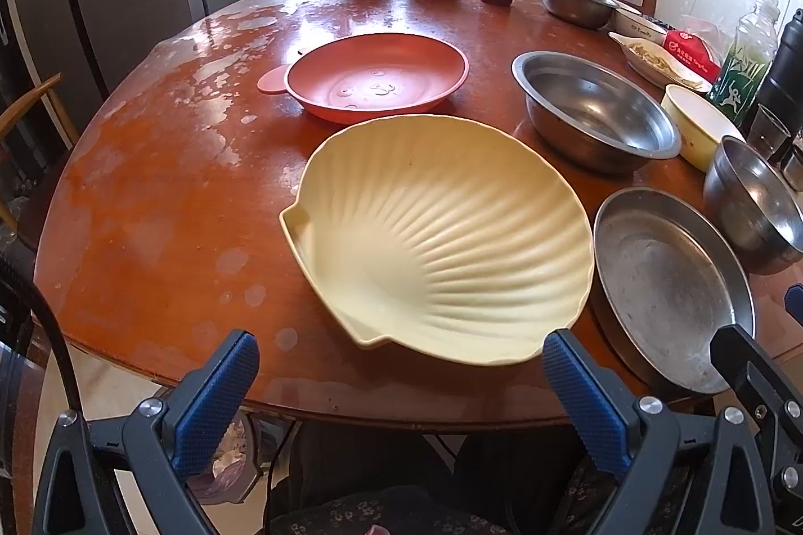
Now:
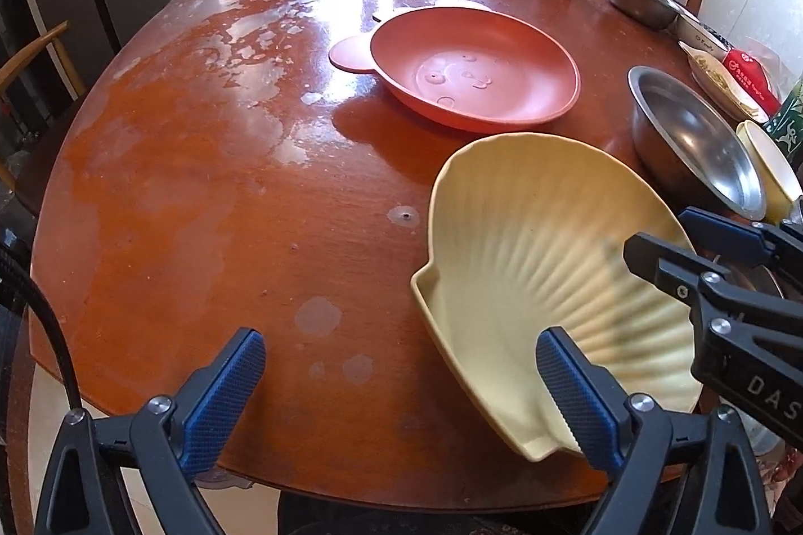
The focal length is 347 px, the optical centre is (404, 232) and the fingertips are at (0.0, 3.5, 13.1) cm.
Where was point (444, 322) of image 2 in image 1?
[308, 253]
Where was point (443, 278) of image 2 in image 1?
[314, 222]
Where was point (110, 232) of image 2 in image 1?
[97, 223]
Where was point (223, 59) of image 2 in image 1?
[188, 98]
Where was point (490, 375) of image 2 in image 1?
[349, 293]
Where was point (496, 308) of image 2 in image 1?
[363, 245]
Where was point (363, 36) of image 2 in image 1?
[285, 67]
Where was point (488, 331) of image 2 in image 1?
[355, 263]
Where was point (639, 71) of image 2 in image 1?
[529, 55]
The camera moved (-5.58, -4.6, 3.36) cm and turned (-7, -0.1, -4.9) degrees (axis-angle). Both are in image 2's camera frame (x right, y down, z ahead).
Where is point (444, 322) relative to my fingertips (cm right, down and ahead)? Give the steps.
In image 1: (308, 253)
Lens distortion: small
With the camera's turn undone = (308, 253) rotated by (7, 0.1, 4.9) degrees = (309, 202)
Shift in x = 309 - 444 = -135 px
Pixels from centre = 309 - 404 = -95 px
Depth = (focal length · move right - pixels from centre · move ahead) / shift = (347 · (-5.58) - (-95) · 3.36) / (-135) = (-1936.26 - (-319.2)) / (-135) = -1617.06 / (-135) = 12.0 cm
Right of the camera = (x - centre x) · depth / focal length = (444 - 404) · 12.0 / 347 = 1.4 cm
Down from the camera = (y - centre y) · depth / focal length = (322 - 232) · 12.0 / 347 = 3.1 cm
From the fingertips = (right, down, depth) - fingertips = (1.4, 3.1, 12.0) - (0.0, 3.5, 13.1) = (1.4, -0.4, -1.1) cm
Would the fingertips close on that exact spot? yes
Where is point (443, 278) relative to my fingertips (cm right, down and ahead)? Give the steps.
In image 1: (314, 222)
Lens distortion: small
With the camera's turn undone = (314, 222) rotated by (7, 0.1, 4.9) degrees = (317, 172)
Shift in x = 317 - 443 = -126 px
Pixels from centre = 317 - 404 = -87 px
Depth = (focal length · move right - pixels from centre · move ahead) / shift = (347 · (-5.58) - (-87) · 3.36) / (-126) = (-1936.26 - (-292.32)) / (-126) = -1643.94 / (-126) = 13.0 cm
Right of the camera = (x - centre x) · depth / focal length = (443 - 404) · 13.0 / 347 = 1.5 cm
Down from the camera = (y - centre y) · depth / focal length = (278 - 232) · 13.0 / 347 = 1.7 cm
From the fingertips = (right, down, depth) - fingertips = (1.5, 1.7, 13.0) - (0.0, 3.5, 13.1) = (1.5, -1.8, -0.1) cm
Would the fingertips close on that exact spot? maybe
